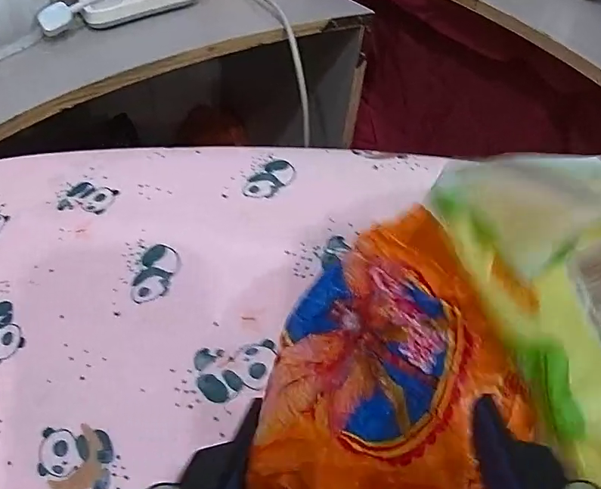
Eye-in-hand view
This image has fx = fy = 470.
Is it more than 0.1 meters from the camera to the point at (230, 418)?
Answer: Yes.
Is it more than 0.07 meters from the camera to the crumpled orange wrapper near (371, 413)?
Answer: Yes.
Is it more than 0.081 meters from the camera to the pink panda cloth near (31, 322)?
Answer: Yes.
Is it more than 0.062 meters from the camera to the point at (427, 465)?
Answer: Yes.
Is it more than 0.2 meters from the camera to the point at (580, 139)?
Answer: Yes.
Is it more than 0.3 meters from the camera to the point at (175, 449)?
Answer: No.
